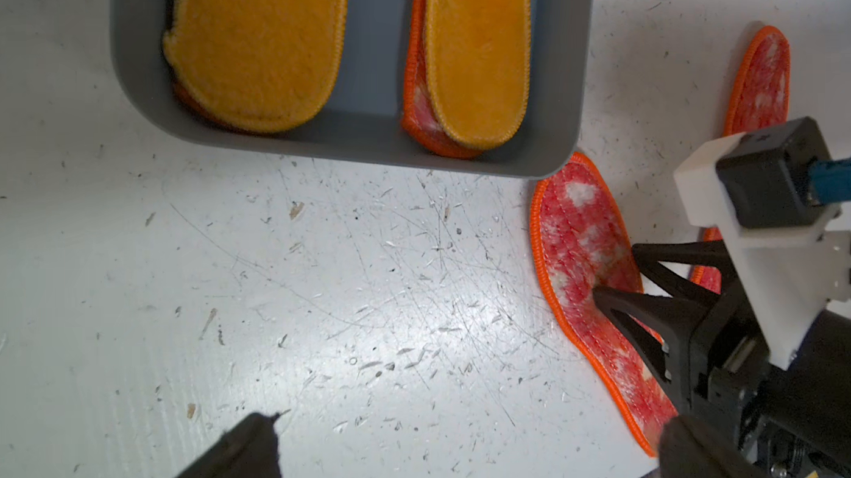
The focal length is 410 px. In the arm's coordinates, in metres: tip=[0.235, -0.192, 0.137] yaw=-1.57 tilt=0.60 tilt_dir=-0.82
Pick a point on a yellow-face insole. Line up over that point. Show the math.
Yellow-face insole: at (253, 44)
Going straight down, the gripper lands at: (360, 292)
Gap right in the image ≈ -0.044 m
Gap up in the image ≈ 0.106 m
Image right, in the arm's axes = (cos(yaw), sin(yaw)) = (cos(-1.57), sin(-1.57)) = (0.001, -1.000)
Image up, in the arm's axes = (-sin(yaw), cos(yaw)) = (1.000, 0.001)
Move = gap right * image right + gap up * image up = -0.044 * (0.001, -1.000) + 0.106 * (1.000, 0.001) = (0.106, 0.044) m
Goal = tip + move = (0.235, -0.192) + (0.106, 0.044) = (0.341, -0.148) m
Distance to move = sqrt(0.106^2 + 0.044^2) = 0.115 m
Lined up to begin with (within 0.02 m)? 0.115 >= 0.02, so no
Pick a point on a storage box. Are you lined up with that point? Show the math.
Storage box: at (354, 130)
Going straight down, the gripper lands at: (360, 292)
Gap right in the image ≈ -0.002 m
Gap up in the image ≈ 0.076 m
Image right, in the arm's axes = (cos(yaw), sin(yaw)) = (cos(-1.57), sin(-1.57)) = (0.001, -1.000)
Image up, in the arm's axes = (-sin(yaw), cos(yaw)) = (1.000, 0.001)
Move = gap right * image right + gap up * image up = -0.002 * (0.001, -1.000) + 0.076 * (1.000, 0.001) = (0.076, 0.002) m
Goal = tip + move = (0.235, -0.192) + (0.076, 0.002) = (0.311, -0.190) m
Distance to move = sqrt(0.076^2 + 0.002^2) = 0.076 m
Lined up (within 0.02 m)? 0.076 >= 0.02, so no
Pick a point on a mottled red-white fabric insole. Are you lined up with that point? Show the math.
Mottled red-white fabric insole: at (582, 252)
Going straight down, the gripper lands at: (360, 292)
Gap right in the image ≈ 0.137 m
Gap up in the image ≈ 0.009 m
Image right, in the arm's axes = (cos(yaw), sin(yaw)) = (cos(-1.57), sin(-1.57)) = (0.001, -1.000)
Image up, in the arm's axes = (-sin(yaw), cos(yaw)) = (1.000, 0.001)
Move = gap right * image right + gap up * image up = 0.137 * (0.001, -1.000) + 0.009 * (1.000, 0.001) = (0.009, -0.137) m
Goal = tip + move = (0.235, -0.192) + (0.009, -0.137) = (0.244, -0.329) m
Distance to move = sqrt(0.009^2 + (-0.137)^2) = 0.137 m
Lined up (within 0.02 m)? 0.137 >= 0.02, so no
